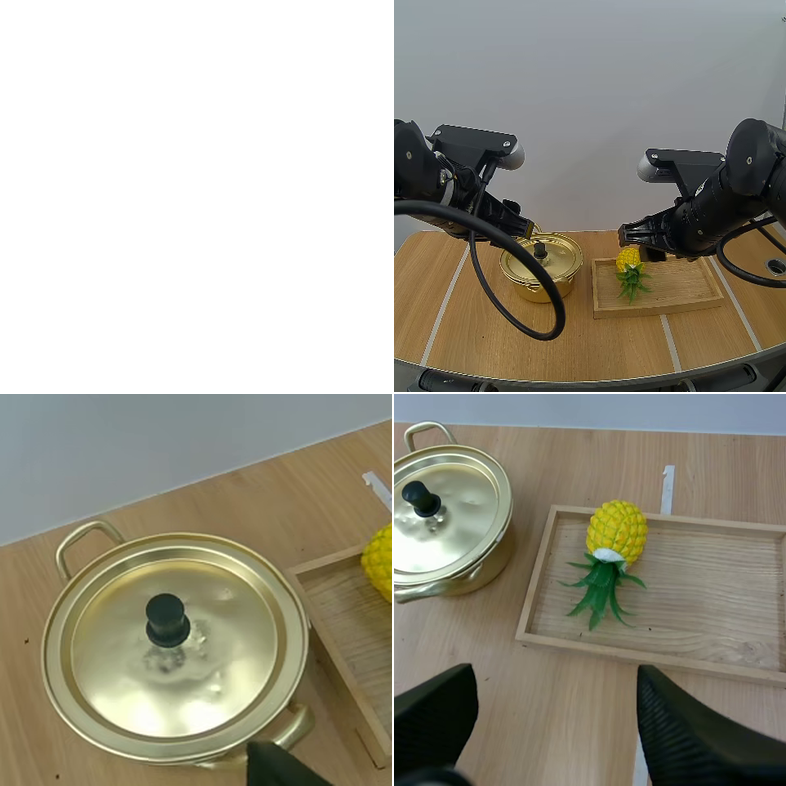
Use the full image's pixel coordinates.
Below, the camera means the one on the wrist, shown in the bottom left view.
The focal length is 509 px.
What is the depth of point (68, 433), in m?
0.411
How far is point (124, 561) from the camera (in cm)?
36.3
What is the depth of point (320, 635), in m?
0.366
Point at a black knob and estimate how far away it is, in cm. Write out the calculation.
Position in the image: (170, 618)
Opposite edges: (168, 593), (168, 648)
Span in the image = 648 - 593 = 55 px
True span ~ 3.4 cm
Distance from the camera = focal length * true span / span in the image = 509 * 3.4 / 55 = 31.5 cm
